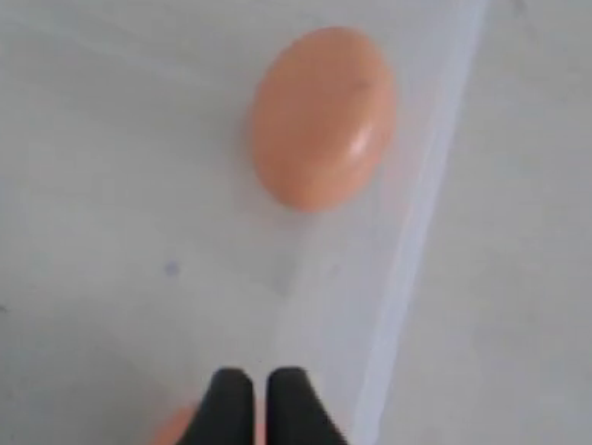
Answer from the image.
<question>What's the range from the camera to the box wall at pixel (427, 190) in cm? Roughly is fine.</question>
<answer>Estimated at 26 centimetres.</answer>
<question>How far from the spot at pixel (17, 250) is the box wall at pixel (427, 190) in cm? Roughly is fine.</question>
<answer>I'd say 13 centimetres.</answer>
<question>Which one is more in the foreground, the spot at pixel (334, 109) or the spot at pixel (474, 242)?</question>
<answer>The spot at pixel (334, 109) is in front.</answer>
